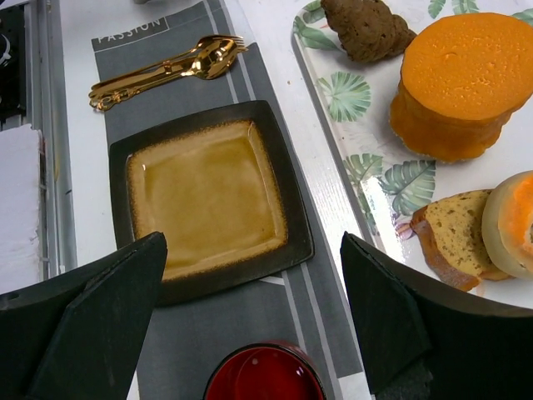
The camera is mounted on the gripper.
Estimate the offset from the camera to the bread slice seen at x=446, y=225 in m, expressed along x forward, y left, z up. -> 0.301, -0.167, -0.019
